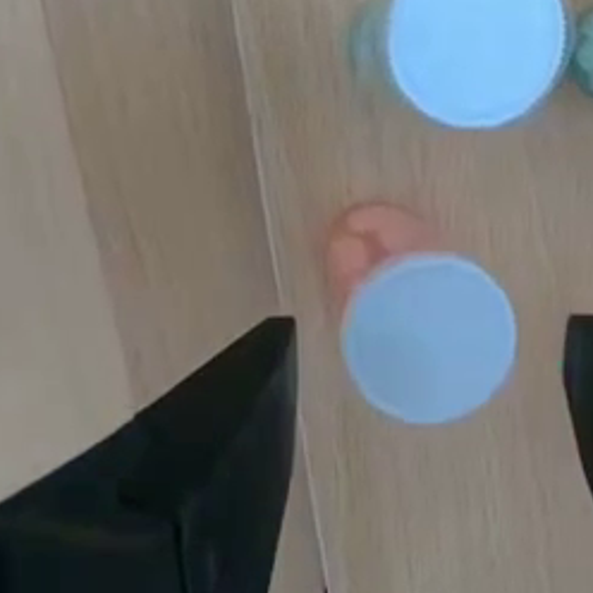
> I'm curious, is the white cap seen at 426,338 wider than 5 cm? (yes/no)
No
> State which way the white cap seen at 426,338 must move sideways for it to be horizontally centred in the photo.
left
